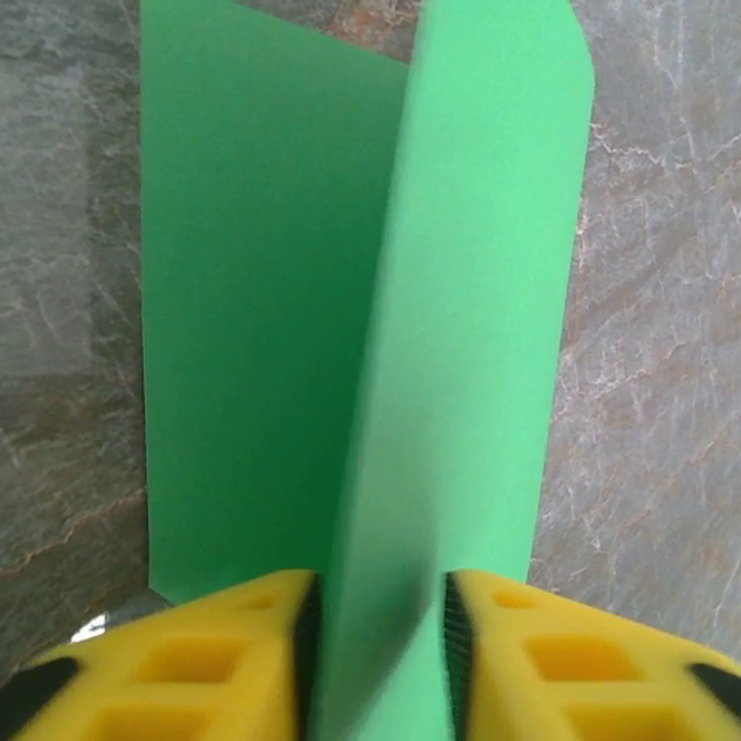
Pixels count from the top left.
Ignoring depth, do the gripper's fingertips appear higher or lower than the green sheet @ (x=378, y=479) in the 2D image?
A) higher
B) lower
B
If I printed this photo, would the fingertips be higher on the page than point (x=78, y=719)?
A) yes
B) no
A
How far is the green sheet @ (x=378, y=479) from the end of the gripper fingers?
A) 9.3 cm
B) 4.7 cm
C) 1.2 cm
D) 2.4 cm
D
